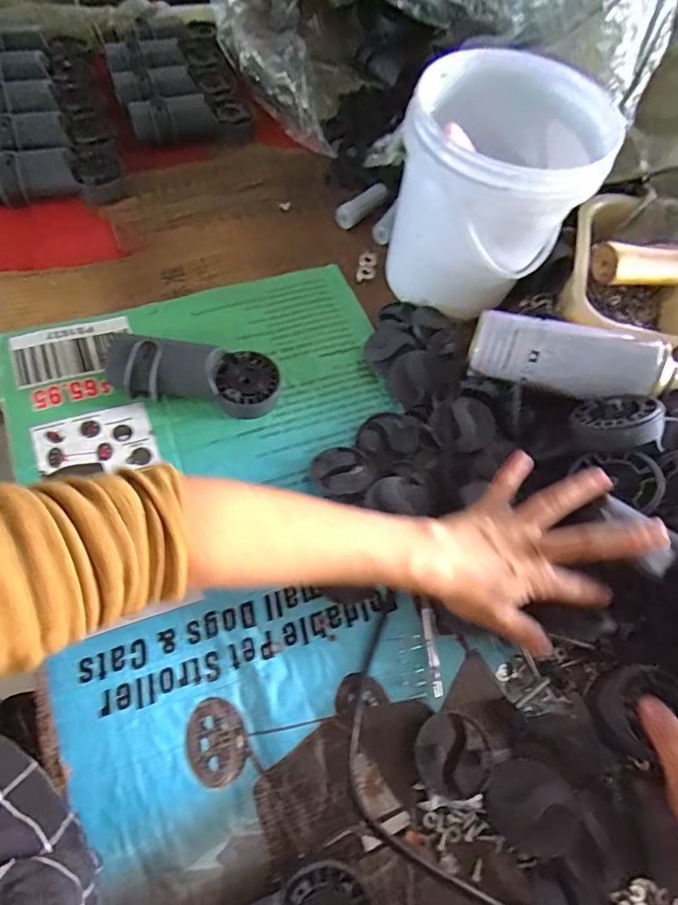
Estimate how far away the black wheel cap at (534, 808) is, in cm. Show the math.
Opposite edges: (530, 757), (530, 859)
Real size: about 6.9 cm
Size in pixels = 859 - 757 = 102 px
Focal length: about 480 px
Depth = focal length * real size / size in pixels = 480 * 6.9 / 102 = 32.5 cm
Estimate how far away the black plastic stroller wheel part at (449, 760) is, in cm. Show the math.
Opposite edges: (452, 711), (452, 800)
Real size: about 6.4 cm
Size in pixels = 800 - 711 = 89 px
Depth = focal length * real size / size in pixels = 480 * 6.4 / 89 = 34.5 cm
